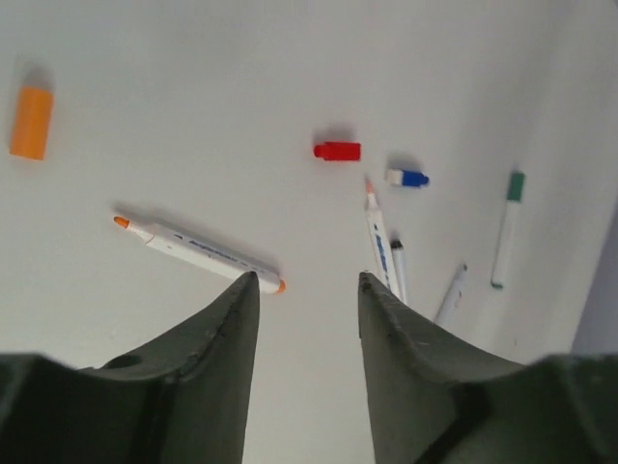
To slide the orange cap @ 29,132 toward the red cap @ 334,150, which way should I push it, right or left, from the camera's view? Return JSON. -> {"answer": "right"}
If every pixel's y is replaced by the image height minus y, which side of the orange cap @ 29,132 does the red cap @ 334,150 land on, right or left? Return JSON. -> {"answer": "right"}
